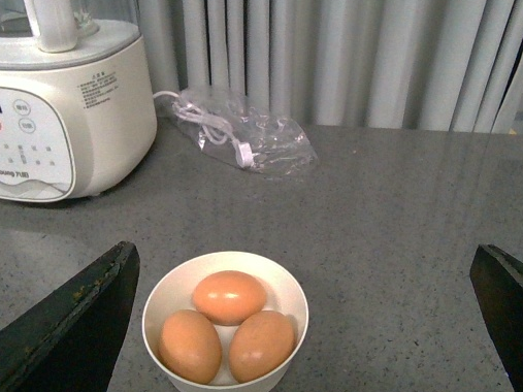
Find the left/right offset of the white bowl located at <171, 294> relative to the tips of the gripper. Report lengths in cm. -> Left 8 centimetres
After a 7 centimetres push forward along its pointing axis, is the end effector still shy of the white bowl located at <171, 294>? -> Yes
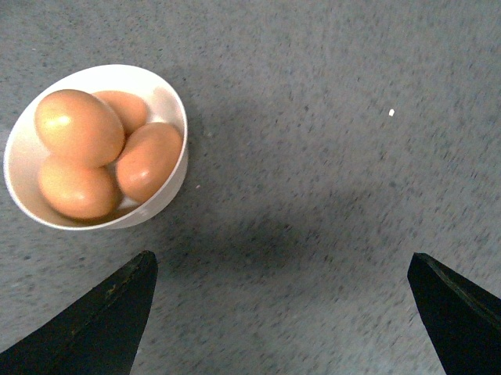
Find the left/right offset of the white bowl located at <27, 152> relative to the tips of the gripper. Report lengths in cm. -> Left 16 centimetres
After a 30 centimetres push forward along its pointing axis, is the end effector still shy of the white bowl located at <27, 152>? -> No
